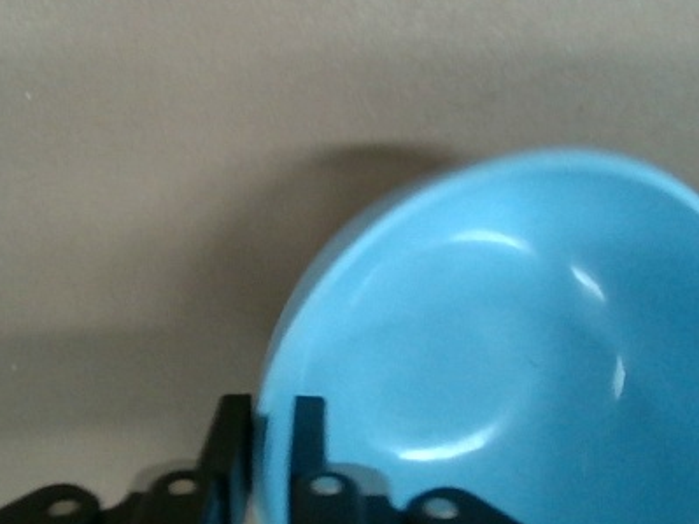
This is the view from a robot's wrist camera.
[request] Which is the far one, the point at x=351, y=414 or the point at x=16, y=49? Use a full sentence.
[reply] Between the point at x=351, y=414 and the point at x=16, y=49, the object deeper in the scene is the point at x=351, y=414.
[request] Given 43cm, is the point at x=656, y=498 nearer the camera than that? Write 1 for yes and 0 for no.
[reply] 1
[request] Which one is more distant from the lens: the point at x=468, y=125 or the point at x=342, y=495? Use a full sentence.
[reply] Of the two, the point at x=468, y=125 and the point at x=342, y=495, the farther is the point at x=468, y=125.
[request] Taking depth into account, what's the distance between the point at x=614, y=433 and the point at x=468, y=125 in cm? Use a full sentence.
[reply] The straight-line distance between the point at x=614, y=433 and the point at x=468, y=125 is 10cm.
